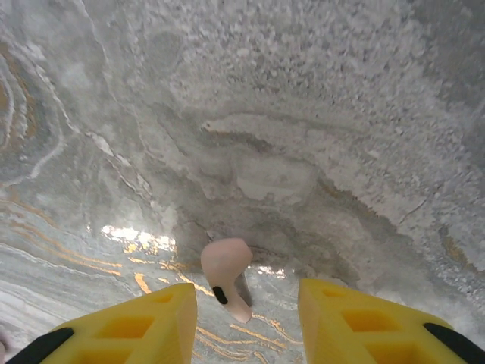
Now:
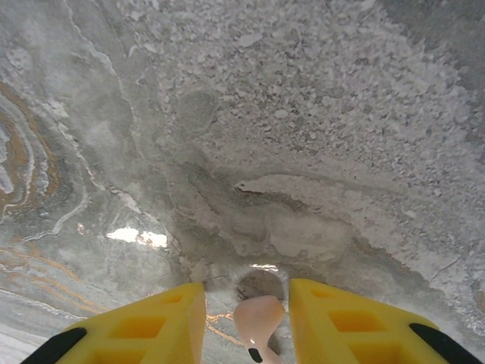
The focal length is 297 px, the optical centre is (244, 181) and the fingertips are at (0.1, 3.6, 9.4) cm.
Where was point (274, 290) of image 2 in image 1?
[243, 236]
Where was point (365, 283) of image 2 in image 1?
[333, 228]
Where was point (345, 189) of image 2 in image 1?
[308, 128]
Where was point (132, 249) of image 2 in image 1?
[106, 193]
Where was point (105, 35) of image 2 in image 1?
out of view
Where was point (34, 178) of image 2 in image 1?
[14, 122]
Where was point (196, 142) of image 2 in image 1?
[164, 82]
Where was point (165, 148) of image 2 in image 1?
[135, 89]
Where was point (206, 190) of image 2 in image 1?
[174, 131]
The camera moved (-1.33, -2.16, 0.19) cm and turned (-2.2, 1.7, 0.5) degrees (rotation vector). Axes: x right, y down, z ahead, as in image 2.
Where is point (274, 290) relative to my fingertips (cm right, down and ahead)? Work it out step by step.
Match in image 1: (243, 236)
Lens distortion: small
Corrected for the turn = (243, 236) rotated by (2.2, -1.7, -0.5) degrees = (235, 224)
Disparity in y = 224 - 290 = -66 px
Pixels from centre = 224 - 181 = 43 px
Depth = (focal length * move down - pixels from centre * move ahead) / disparity = (297 * (-2.16) - 43 * 0.19) / (-66) = (-641.52 - 8.17) / (-66) = -649.69 / (-66) = 9.8 cm
Right of the camera = (x - centre x) * depth / focal length = (274 - 244) * 9.8 / 297 = 1.0 cm
Down from the camera = (y - centre y) * depth / focal length = (290 - 181) * 9.8 / 297 = 3.6 cm
Offset = (right, down, depth) - fingertips = (1.0, 3.6, 9.8) - (0.1, 3.6, 9.4) = (0.9, 0.0, 0.4) cm
Would closing now pinch that exact spot? yes
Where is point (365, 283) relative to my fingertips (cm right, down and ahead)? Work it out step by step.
Match in image 1: (333, 228)
Lens distortion: small
Corrected for the turn = (333, 228) rotated by (2.2, -1.7, -0.5) degrees = (323, 215)
Disparity in y = 215 - 283 = -68 px
Pixels from centre = 215 - 181 = 34 px
Depth = (focal length * move down - pixels from centre * move ahead) / disparity = (297 * (-2.16) - 34 * 0.19) / (-68) = (-641.52 - 6.46) / (-68) = -647.98 / (-68) = 9.5 cm
Right of the camera = (x - centre x) * depth / focal length = (365 - 244) * 9.5 / 297 = 3.9 cm
Down from the camera = (y - centre y) * depth / focal length = (283 - 181) * 9.5 / 297 = 3.3 cm
Offset = (right, down, depth) - fingertips = (3.9, 3.3, 9.5) - (0.1, 3.6, 9.4) = (3.8, -0.3, 0.1) cm
Would closing now pinch that exact spot? maybe
